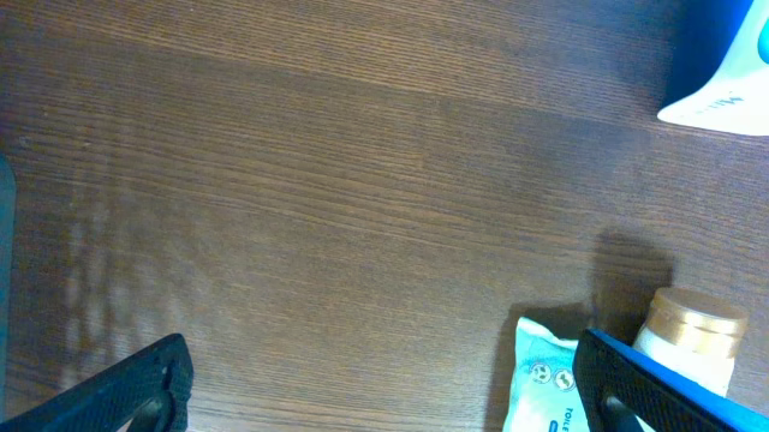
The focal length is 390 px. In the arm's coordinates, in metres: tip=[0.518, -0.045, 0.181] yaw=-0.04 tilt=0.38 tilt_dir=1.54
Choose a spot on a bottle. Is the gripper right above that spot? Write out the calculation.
Bottle: at (695, 325)
Spot straight below the gripper: (385, 242)
Offset right in the picture ≈ 0.194 m
Offset up in the picture ≈ -0.043 m
Picture right, in the arm's axes = (cos(yaw), sin(yaw)) = (cos(-0.04), sin(-0.04)) = (0.999, -0.040)
Picture up, in the arm's axes = (-sin(yaw), cos(yaw)) = (0.040, 0.999)
Move = offset right * picture right + offset up * picture up = 0.194 * (0.999, -0.040) + (-0.043) * (0.040, 0.999) = (0.192, -0.051) m
Goal = tip + move = (0.518, -0.045) + (0.192, -0.051) = (0.710, -0.096) m
Length of the move = sqrt(0.192^2 + (-0.051)^2) = 0.199 m
Lined up (within 0.02 m)? 0.199 >= 0.02, so no
